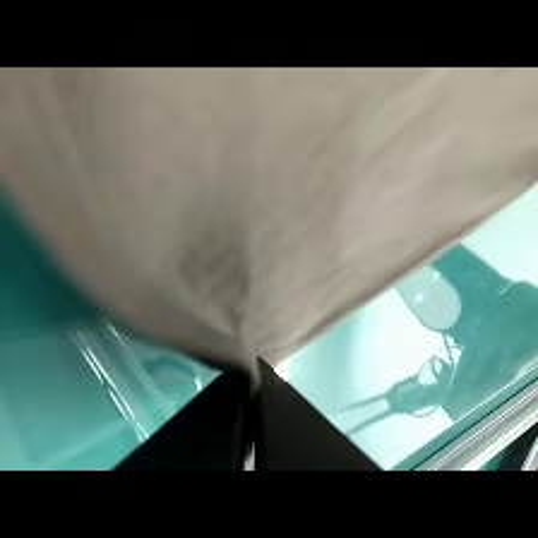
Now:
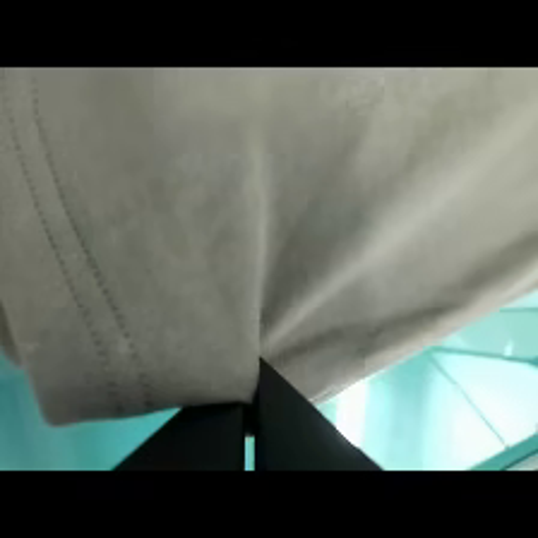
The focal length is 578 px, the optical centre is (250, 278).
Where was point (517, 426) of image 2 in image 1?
[418, 434]
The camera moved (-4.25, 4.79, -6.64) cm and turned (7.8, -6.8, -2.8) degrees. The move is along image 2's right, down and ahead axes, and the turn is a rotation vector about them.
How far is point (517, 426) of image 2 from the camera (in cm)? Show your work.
Same point in image 1: (418, 434)
Lens distortion: small
Corrected for the turn = (418, 434) rotated by (-7.8, 6.8, 2.8) degrees = (495, 542)
Parallax in y = 542 - 426 = 116 px
Pixels from centre = 542 - 278 = 264 px
Depth = (focal length · move down - pixels from centre · move ahead) / parallax = (578 · 4.79 - 264 · (-6.64)) / 116 = (2768.62 - (-1752.96)) / 116 = 4521.58 / 116 = 39.0 cm
